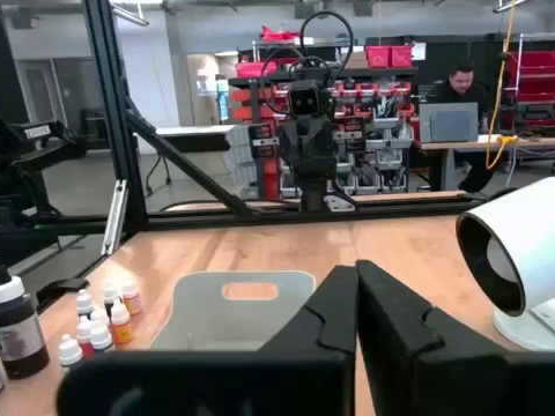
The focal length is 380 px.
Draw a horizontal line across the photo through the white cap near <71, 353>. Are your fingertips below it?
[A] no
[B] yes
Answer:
[A]
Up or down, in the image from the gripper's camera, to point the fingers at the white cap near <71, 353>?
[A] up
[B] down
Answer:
[B]
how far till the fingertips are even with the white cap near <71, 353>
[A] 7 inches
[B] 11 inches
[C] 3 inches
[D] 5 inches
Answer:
[A]
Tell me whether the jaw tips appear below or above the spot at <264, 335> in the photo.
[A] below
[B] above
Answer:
[B]
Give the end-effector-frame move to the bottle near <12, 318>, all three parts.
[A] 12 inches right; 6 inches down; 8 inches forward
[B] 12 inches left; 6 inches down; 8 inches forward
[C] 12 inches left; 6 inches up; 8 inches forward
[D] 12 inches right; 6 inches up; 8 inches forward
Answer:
[B]
